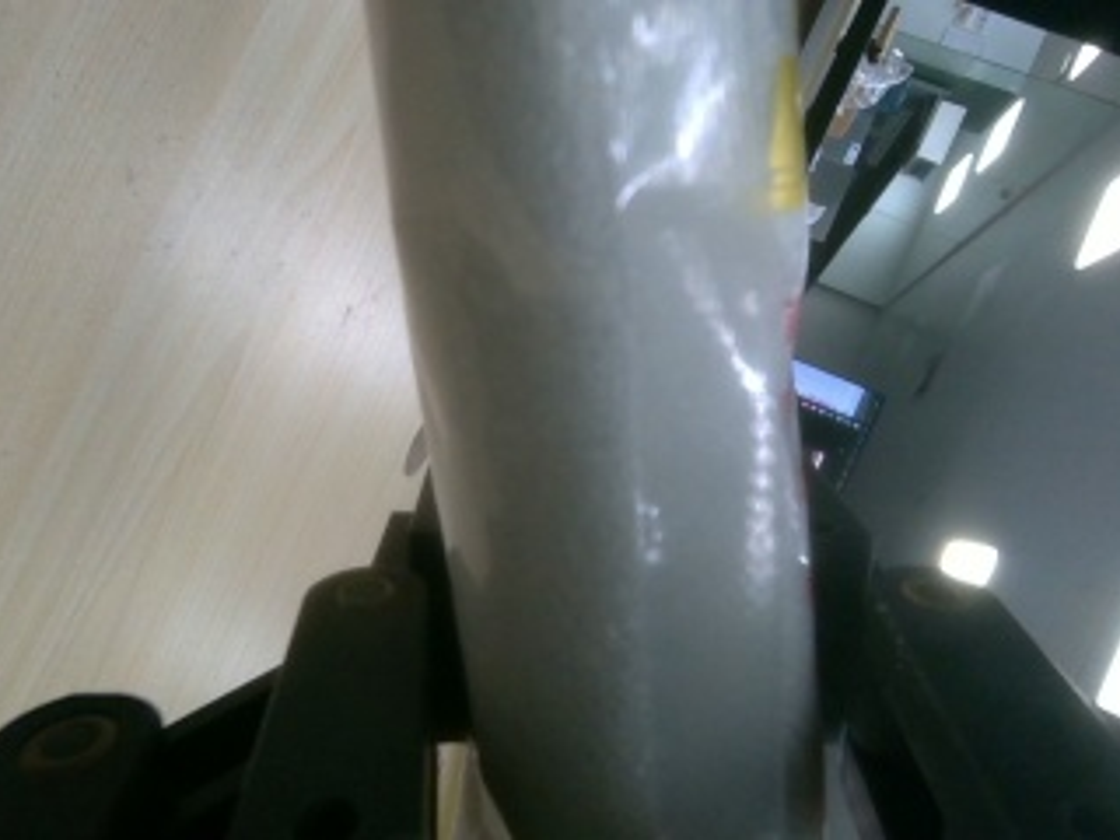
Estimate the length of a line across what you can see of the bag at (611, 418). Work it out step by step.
Actual size: about 3.1 cm
Opposite edges: (429, 428), (792, 409)
Size in the image = sqrt((792 - 429)^2 + (428 - 409)^2) = 363 px
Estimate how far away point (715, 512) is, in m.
0.062
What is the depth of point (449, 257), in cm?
6.1
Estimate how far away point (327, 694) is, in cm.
6.1
